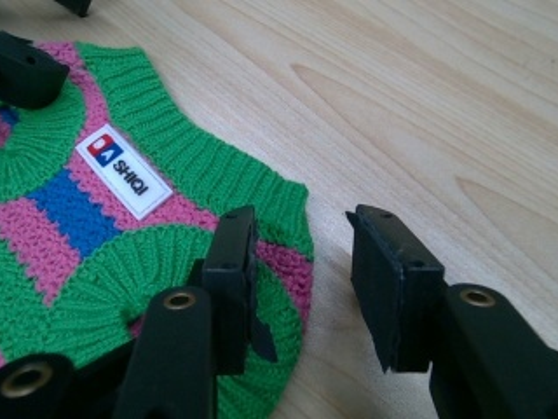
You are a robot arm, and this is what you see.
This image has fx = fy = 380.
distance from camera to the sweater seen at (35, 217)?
11.9cm
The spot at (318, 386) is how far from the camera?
10.3cm
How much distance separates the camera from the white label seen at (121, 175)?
12.3cm
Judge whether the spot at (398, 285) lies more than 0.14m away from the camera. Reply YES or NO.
NO
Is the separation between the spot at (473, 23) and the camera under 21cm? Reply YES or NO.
YES
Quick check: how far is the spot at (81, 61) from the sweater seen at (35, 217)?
6.4cm
